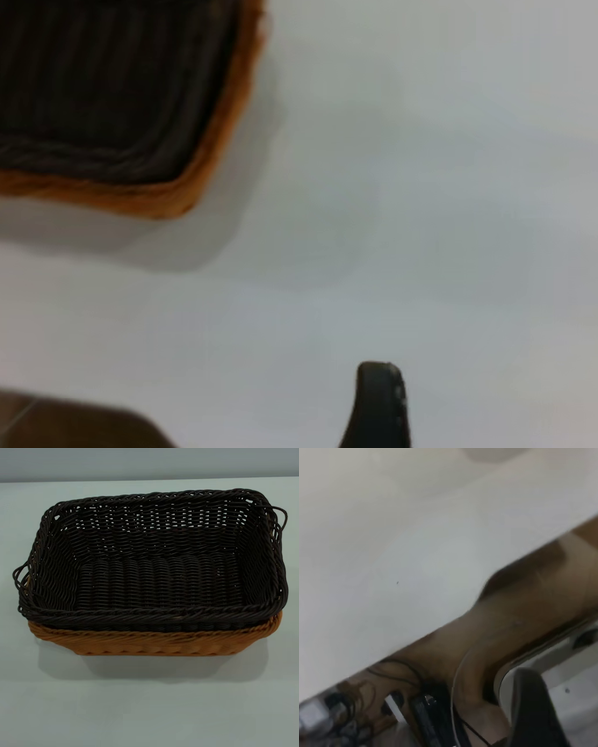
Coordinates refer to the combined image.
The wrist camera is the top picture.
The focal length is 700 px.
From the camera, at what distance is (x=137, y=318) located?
1.773ft

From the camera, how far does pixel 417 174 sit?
583 mm

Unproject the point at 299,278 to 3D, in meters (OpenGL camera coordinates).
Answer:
(0.001, -0.043, -0.550)

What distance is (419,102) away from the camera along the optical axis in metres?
0.609

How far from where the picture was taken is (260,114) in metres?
0.608

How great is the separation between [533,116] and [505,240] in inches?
4.67

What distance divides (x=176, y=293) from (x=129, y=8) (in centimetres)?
25.2

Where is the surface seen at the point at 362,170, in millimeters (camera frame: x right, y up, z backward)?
(53, 45, -586)

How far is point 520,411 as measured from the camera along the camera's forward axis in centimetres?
51.1

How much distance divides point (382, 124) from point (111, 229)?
0.241 m

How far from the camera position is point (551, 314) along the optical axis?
0.536 meters

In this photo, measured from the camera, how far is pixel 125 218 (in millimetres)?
572

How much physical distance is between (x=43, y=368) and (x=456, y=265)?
1.057 ft

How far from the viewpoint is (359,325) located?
1.757 feet

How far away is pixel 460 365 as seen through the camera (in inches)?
20.60

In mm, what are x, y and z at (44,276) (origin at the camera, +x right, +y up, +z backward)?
(-198, -40, -555)

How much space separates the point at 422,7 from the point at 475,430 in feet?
1.225

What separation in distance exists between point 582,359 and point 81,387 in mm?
368
